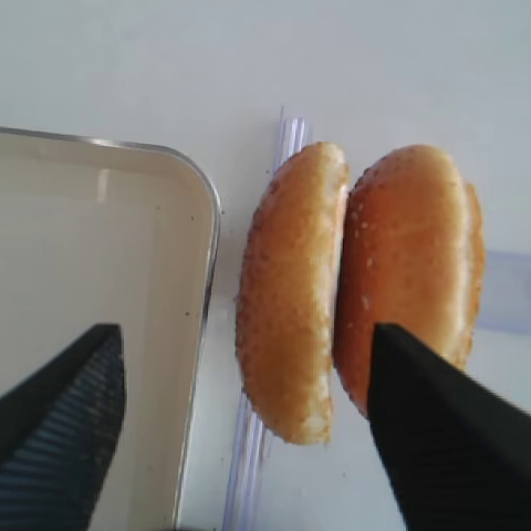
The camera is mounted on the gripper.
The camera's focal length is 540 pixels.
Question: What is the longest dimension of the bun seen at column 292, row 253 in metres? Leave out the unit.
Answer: 0.078

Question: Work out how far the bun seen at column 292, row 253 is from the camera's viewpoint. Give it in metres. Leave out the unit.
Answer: 0.133

